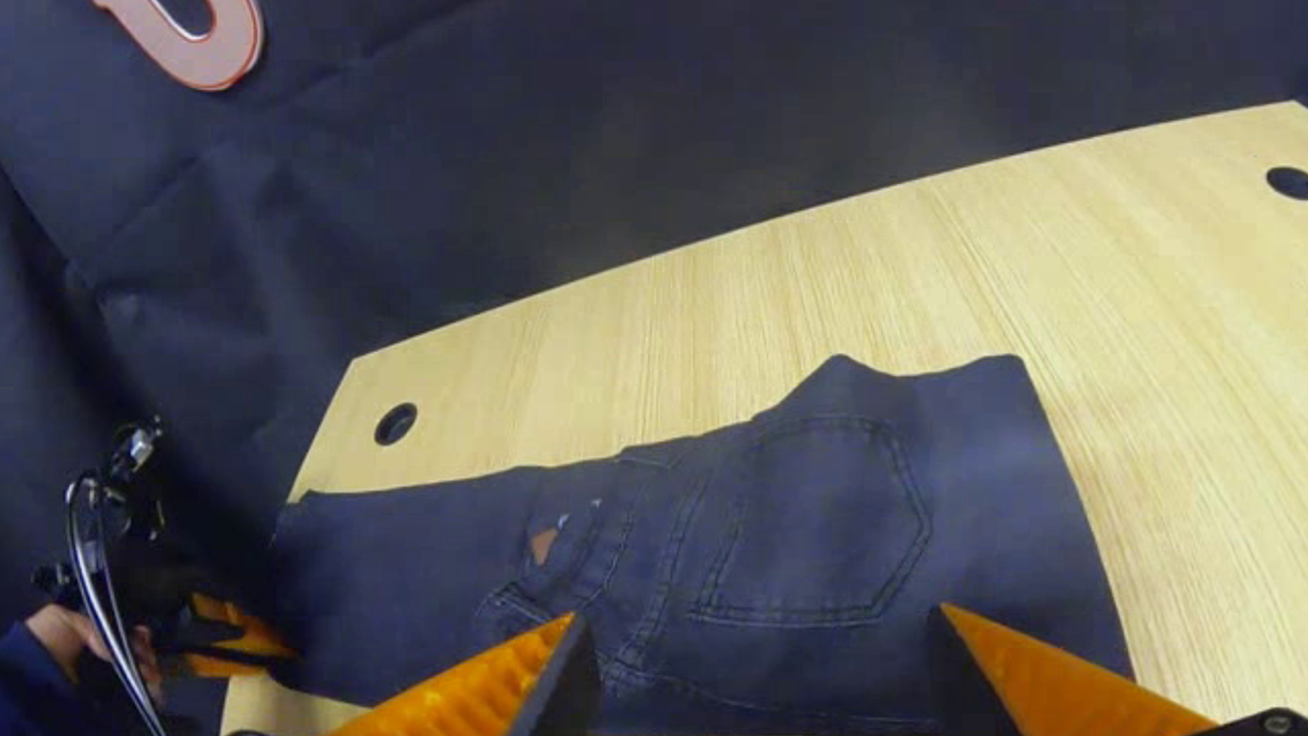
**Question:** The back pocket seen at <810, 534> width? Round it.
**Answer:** 11 centimetres

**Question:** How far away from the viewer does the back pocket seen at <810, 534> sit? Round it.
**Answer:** 28 centimetres

